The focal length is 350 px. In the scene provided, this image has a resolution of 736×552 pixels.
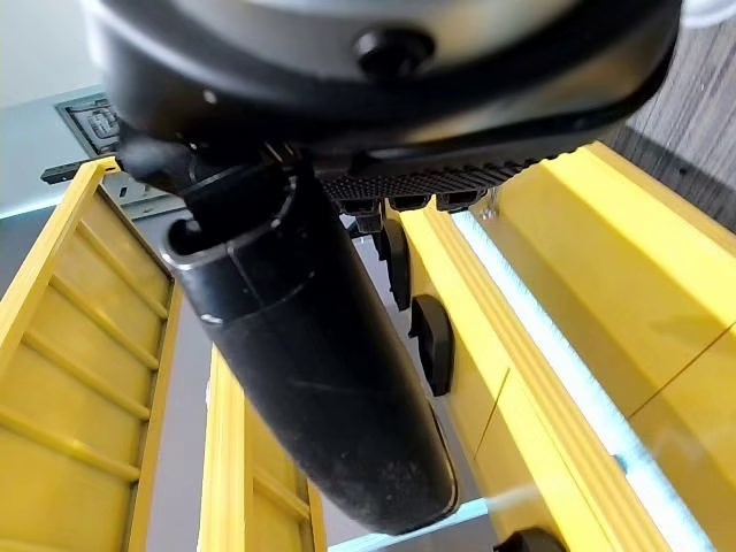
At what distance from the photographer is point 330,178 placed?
6.4 cm

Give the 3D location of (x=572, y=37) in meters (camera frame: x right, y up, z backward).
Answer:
(0.025, 0.031, -0.042)

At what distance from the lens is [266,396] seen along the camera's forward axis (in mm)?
67

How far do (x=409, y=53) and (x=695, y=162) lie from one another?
0.938 metres

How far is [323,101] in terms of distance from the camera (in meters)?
0.046

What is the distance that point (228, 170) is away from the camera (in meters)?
0.054

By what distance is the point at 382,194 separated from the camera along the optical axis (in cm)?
8.5

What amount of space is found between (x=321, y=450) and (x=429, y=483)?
30 millimetres

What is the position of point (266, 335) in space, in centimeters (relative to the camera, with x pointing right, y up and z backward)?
(-1.8, -0.8, -6.1)

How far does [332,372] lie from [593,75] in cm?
6.1

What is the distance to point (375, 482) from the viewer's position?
0.258ft

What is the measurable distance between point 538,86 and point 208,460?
19.26 inches

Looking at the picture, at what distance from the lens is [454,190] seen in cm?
8.3

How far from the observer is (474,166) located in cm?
6.4

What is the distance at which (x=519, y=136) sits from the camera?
53 millimetres

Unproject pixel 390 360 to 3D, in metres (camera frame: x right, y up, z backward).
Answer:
(0.005, -0.015, -0.072)

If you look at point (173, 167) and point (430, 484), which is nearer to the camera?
point (173, 167)

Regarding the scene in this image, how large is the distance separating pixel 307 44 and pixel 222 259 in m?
0.032

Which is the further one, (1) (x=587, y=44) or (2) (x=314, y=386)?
(2) (x=314, y=386)

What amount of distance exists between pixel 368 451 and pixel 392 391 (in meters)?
0.014

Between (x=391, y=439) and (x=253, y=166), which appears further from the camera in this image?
(x=391, y=439)
